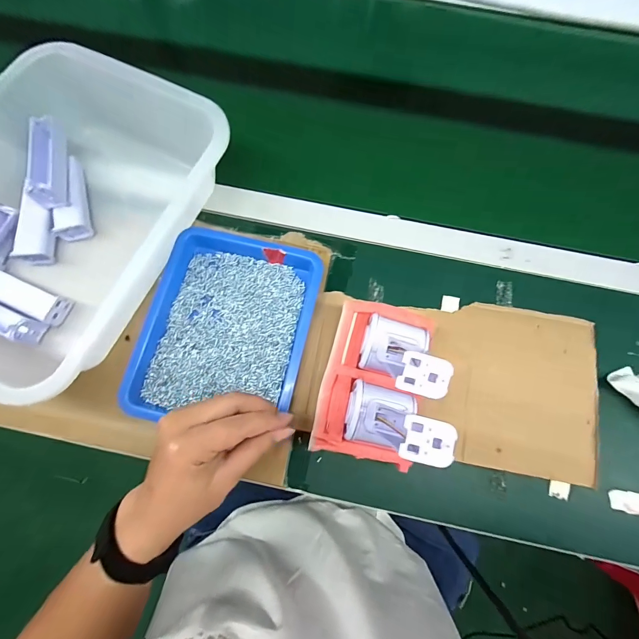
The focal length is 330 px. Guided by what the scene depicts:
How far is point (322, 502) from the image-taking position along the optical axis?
0.45 meters

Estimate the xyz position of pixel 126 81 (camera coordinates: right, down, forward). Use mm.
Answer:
(-248, -305, 427)

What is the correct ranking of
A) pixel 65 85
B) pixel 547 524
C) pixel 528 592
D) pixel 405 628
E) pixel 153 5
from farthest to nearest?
pixel 528 592 > pixel 153 5 > pixel 65 85 > pixel 547 524 > pixel 405 628

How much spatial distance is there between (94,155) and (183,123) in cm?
12.5

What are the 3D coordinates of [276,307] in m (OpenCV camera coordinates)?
(-0.050, -0.014, 0.387)

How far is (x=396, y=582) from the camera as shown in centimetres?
34.9

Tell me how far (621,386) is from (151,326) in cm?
51.8

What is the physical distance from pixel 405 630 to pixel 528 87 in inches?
56.73

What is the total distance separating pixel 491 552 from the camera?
0.97 meters

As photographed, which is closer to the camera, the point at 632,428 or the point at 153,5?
the point at 632,428

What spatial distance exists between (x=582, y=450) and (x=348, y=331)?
0.28 m

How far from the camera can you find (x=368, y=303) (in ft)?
1.15

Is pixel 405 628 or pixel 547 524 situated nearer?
pixel 405 628

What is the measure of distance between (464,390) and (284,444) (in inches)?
8.14

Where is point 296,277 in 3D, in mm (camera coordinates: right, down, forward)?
(-27, -51, 401)

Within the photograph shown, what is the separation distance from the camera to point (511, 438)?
36.0 centimetres

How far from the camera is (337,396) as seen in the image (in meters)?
0.33

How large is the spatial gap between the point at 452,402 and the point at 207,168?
1.202 ft

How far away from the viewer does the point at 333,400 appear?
1.075 feet

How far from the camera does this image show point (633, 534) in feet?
1.12

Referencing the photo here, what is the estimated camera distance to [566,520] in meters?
0.34

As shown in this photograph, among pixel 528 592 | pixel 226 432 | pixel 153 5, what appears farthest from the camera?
pixel 528 592

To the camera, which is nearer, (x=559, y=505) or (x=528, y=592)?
(x=559, y=505)
